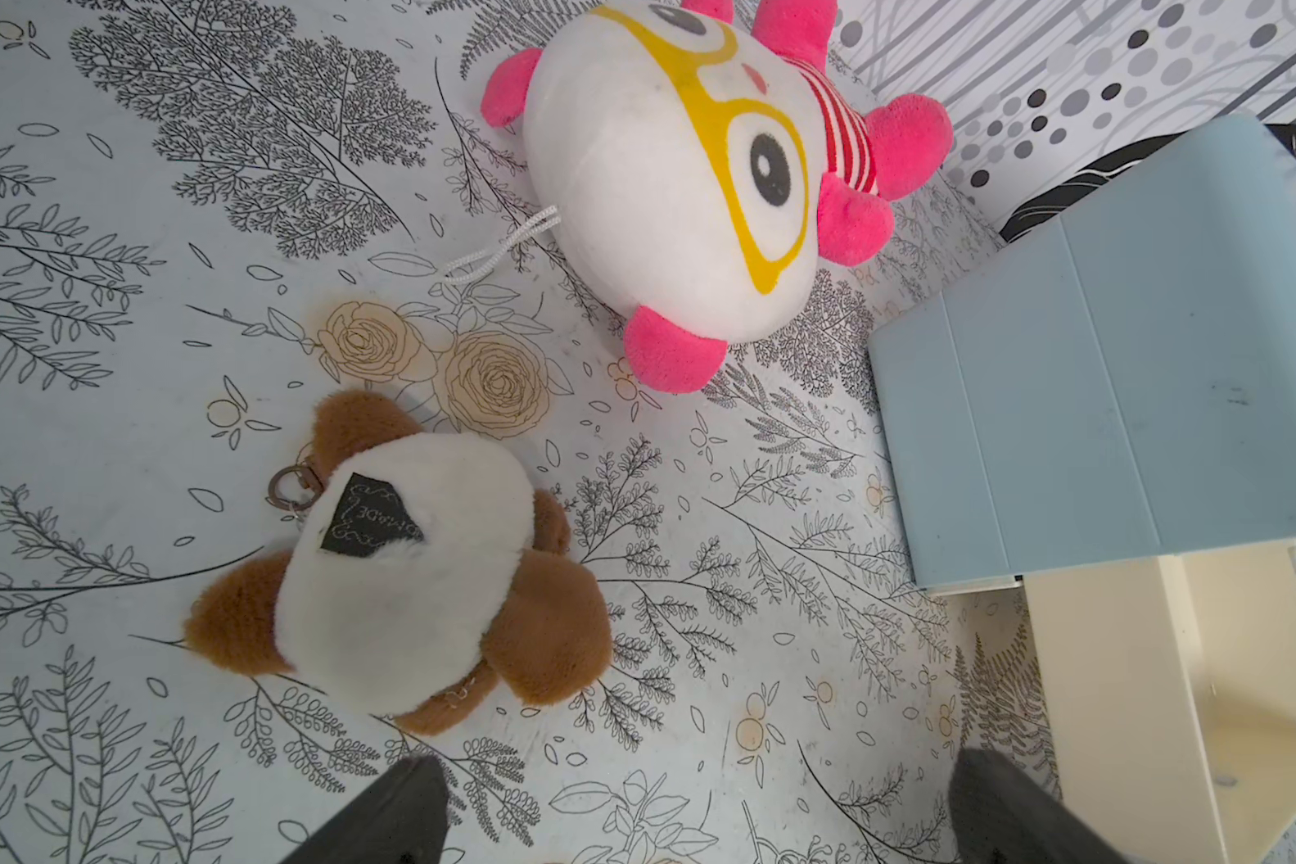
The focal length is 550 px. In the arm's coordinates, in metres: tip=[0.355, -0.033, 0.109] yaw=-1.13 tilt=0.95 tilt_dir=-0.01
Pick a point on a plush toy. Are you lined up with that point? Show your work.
Plush toy: pixel (426, 597)
Spot straight below the gripper: (527, 734)
Gap right in the picture ≈ -0.039 m
Gap up in the picture ≈ 0.033 m
Picture right, in the arm's axes = (cos(yaw), sin(yaw)) = (cos(-1.13), sin(-1.13)) = (0.427, -0.904)
Picture up, in the arm's axes = (-sin(yaw), cos(yaw)) = (0.904, 0.427)
Move = gap right × picture right + gap up × picture up = -0.039 × (0.427, -0.904) + 0.033 × (0.904, 0.427) = (0.013, 0.049) m
Target = tip + move = (0.355, -0.033) + (0.013, 0.049) = (0.368, 0.016) m
Distance to move = √(0.013² + 0.049²) = 0.051 m
Lined up (within 0.02 m)? 0.051 ≥ 0.02, so no
